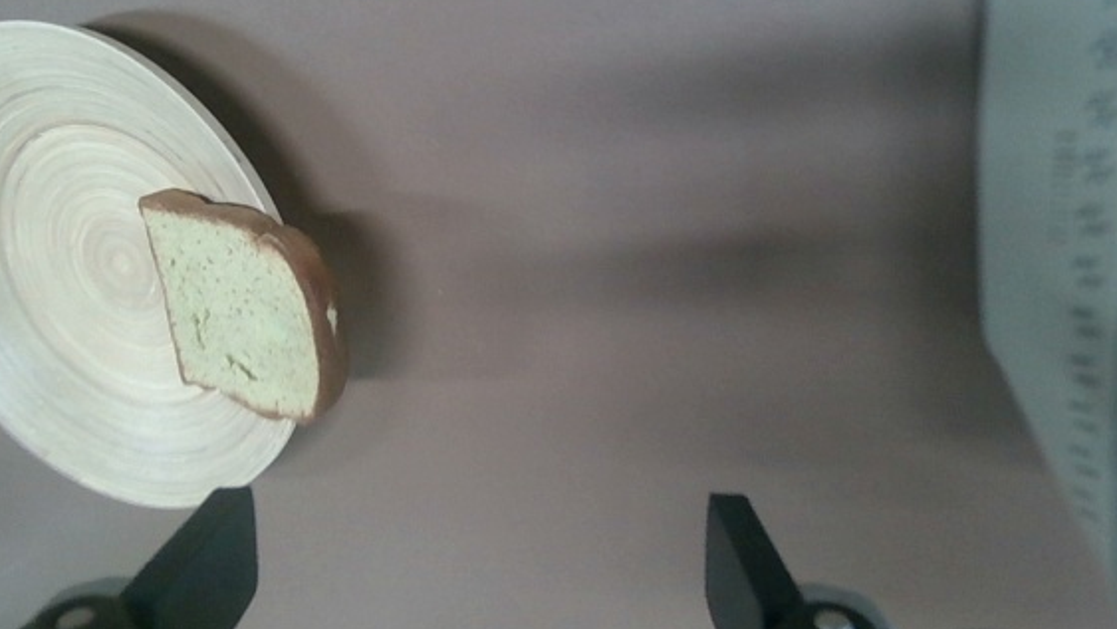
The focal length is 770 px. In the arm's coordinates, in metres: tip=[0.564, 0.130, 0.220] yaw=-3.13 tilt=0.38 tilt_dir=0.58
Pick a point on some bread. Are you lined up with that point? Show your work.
Bread: at (248, 292)
Where the gripper would land: (660, 219)
Gap right in the picture ≈ -0.191 m
Gap up in the picture ≈ -0.038 m
Picture right, in the arm's axes = (cos(yaw), sin(yaw)) = (cos(-3.13), sin(-3.13)) = (-1.000, -0.012)
Picture up, in the arm's axes = (-sin(yaw), cos(yaw)) = (0.012, -1.000)
Move = gap right * picture right + gap up * picture up = -0.191 * (-1.000, -0.012) + (-0.038) * (0.012, -1.000) = (0.191, 0.040) m
Goal = tip + move = (0.564, 0.130) + (0.191, 0.040) = (0.755, 0.170) m
Distance to move = sqrt(0.191^2 + 0.040^2) = 0.195 m
Lined up (within 0.02 m)? 0.195 >= 0.02, so no
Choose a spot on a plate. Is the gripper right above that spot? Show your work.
Plate: at (38, 127)
Where the gripper would land: (660, 219)
Gap right in the picture ≈ -0.354 m
Gap up in the picture ≈ 0.030 m
Picture right, in the arm's axes = (cos(yaw), sin(yaw)) = (cos(-3.13), sin(-3.13)) = (-1.000, -0.012)
Picture up, in the arm's axes = (-sin(yaw), cos(yaw)) = (0.012, -1.000)
Move = gap right * picture right + gap up * picture up = -0.354 * (-1.000, -0.012) + 0.030 * (0.012, -1.000) = (0.354, -0.026) m
Goal = tip + move = (0.564, 0.130) + (0.354, -0.026) = (0.918, 0.104) m
Distance to move = sqrt(0.354^2 + (-0.026)^2) = 0.355 m
Lined up (within 0.02 m)? 0.355 >= 0.02, so no
